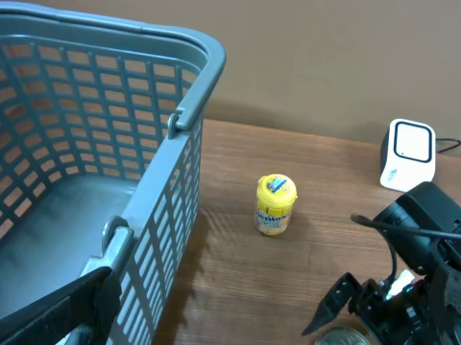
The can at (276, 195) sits 0.339 metres from the gripper's fingertips.
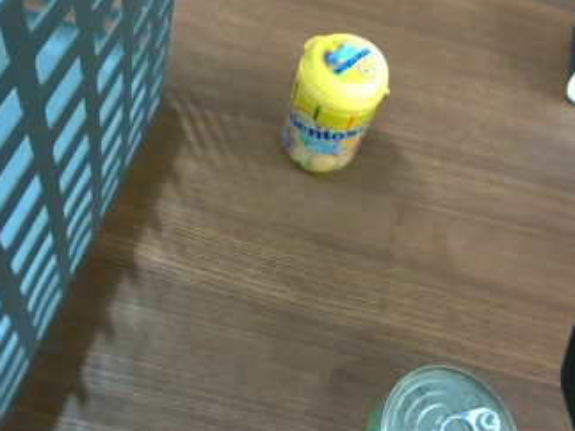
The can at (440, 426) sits 0.250 metres from the gripper's fingertips.
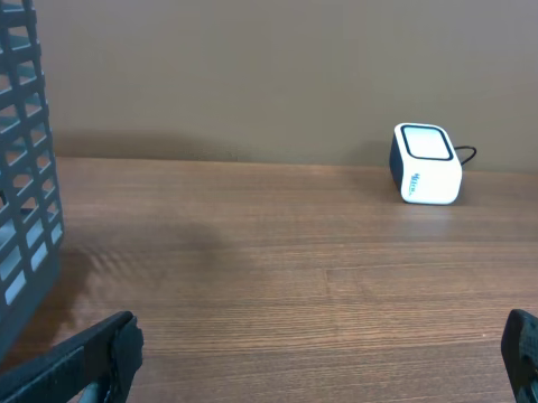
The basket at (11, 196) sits 0.263 metres from the gripper's fingertips.
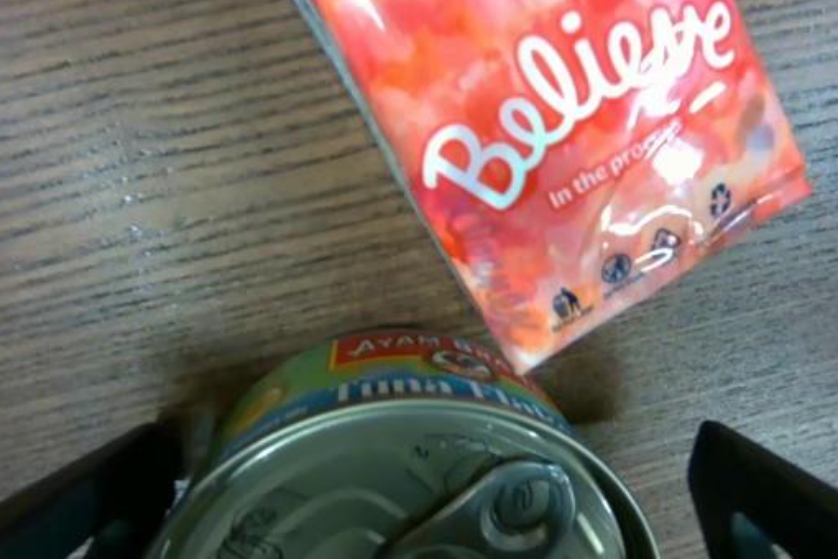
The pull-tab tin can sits 0.022 metres from the gripper's fingertips.
